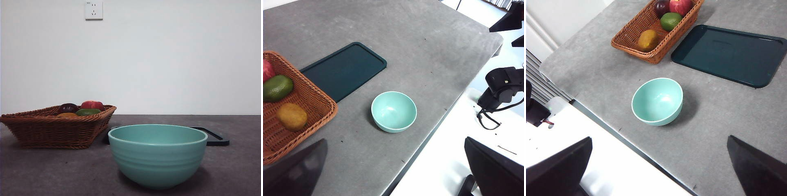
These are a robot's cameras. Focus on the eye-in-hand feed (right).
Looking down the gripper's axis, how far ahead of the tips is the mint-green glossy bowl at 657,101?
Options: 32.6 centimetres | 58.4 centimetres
32.6 centimetres
